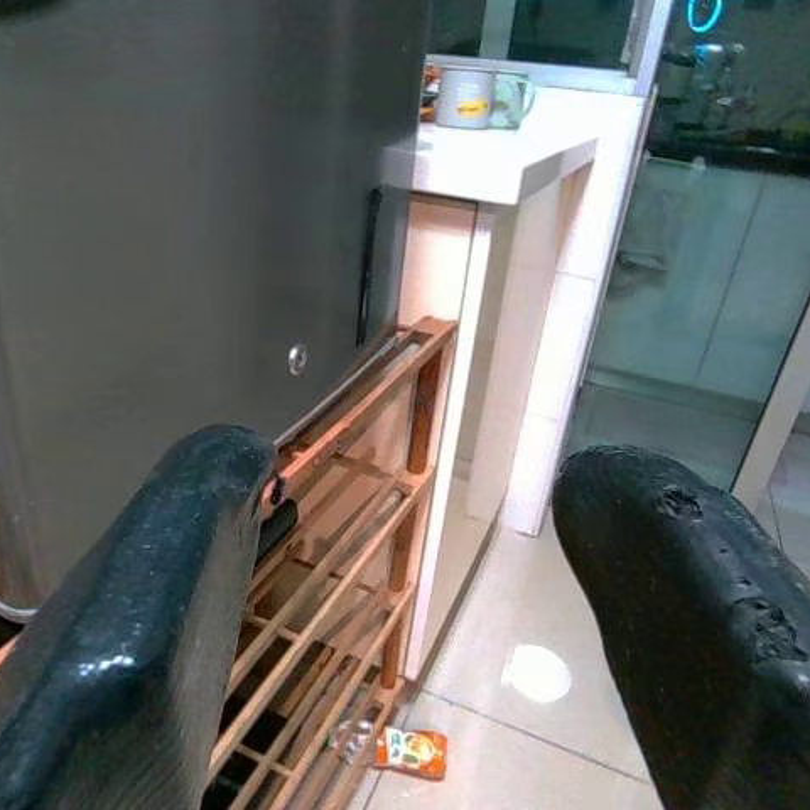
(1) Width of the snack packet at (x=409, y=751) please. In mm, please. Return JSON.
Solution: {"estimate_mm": 52}
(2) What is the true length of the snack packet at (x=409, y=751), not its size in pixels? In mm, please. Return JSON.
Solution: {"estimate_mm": 90}
